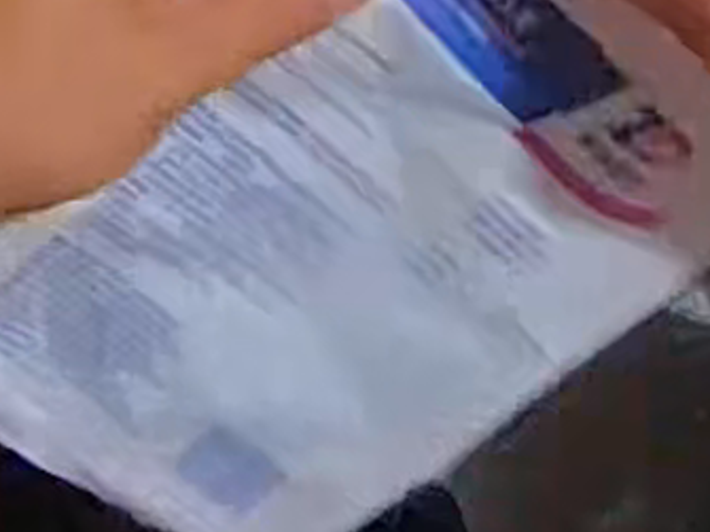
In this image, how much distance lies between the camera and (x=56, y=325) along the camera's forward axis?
0.364 m

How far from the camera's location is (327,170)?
1.152 ft

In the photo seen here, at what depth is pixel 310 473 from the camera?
0.395 metres

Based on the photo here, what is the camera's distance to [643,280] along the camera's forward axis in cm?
36.5

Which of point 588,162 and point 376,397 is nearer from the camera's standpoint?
point 588,162

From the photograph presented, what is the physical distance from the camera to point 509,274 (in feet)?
1.189

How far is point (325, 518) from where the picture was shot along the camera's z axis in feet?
1.315

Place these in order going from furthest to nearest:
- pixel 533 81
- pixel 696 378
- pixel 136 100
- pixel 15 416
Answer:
pixel 696 378 → pixel 15 416 → pixel 533 81 → pixel 136 100

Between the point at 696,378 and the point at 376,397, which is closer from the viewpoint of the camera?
the point at 376,397

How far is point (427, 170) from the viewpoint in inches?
13.82

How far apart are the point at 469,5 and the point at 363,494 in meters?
0.129

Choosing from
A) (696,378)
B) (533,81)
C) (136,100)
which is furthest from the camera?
(696,378)

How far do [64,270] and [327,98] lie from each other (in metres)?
0.068

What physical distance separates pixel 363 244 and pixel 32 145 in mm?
98

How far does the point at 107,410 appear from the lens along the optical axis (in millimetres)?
380

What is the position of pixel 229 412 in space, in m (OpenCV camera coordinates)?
(-0.029, 0.034, 0.386)

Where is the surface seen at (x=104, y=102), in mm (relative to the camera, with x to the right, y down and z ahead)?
(-43, -28, 287)

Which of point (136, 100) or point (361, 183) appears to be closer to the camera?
point (136, 100)

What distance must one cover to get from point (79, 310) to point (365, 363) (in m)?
0.066

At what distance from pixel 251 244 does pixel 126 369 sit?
43mm

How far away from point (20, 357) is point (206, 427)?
0.048 m

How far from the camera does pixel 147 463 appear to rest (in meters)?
0.389

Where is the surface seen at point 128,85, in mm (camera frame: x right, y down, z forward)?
(-40, -32, 289)
